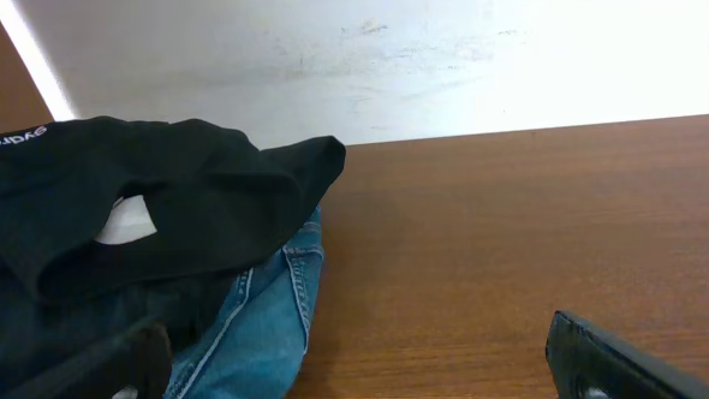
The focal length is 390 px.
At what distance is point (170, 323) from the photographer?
208 mm

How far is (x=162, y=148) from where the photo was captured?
0.248m

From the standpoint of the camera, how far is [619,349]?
71 mm

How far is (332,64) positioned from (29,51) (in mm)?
457

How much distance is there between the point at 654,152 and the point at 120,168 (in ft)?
1.900

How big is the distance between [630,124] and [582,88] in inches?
3.62

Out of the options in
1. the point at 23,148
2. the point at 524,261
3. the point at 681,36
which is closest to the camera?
the point at 23,148

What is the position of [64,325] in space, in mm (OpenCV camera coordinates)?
(-138, 59, 186)

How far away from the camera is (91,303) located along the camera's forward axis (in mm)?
196

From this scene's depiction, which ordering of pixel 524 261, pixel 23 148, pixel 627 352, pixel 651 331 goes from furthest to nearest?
pixel 524 261 → pixel 651 331 → pixel 23 148 → pixel 627 352

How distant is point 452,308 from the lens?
12.40 inches

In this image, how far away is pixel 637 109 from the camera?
563 mm

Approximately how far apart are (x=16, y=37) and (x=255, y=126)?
0.360m

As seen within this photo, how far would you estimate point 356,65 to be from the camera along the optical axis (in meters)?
0.569

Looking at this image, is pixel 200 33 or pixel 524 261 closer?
pixel 524 261

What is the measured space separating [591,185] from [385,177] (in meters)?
0.246

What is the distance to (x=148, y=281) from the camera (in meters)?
0.208

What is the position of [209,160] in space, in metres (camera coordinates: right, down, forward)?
(-0.095, -0.026, 0.257)

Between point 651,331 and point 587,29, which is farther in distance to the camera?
point 587,29

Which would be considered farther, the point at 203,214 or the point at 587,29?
the point at 587,29

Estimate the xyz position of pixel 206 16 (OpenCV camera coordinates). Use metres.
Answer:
(-0.211, -0.261, 0.552)

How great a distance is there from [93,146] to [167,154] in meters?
0.040

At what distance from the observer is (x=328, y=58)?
0.567 metres
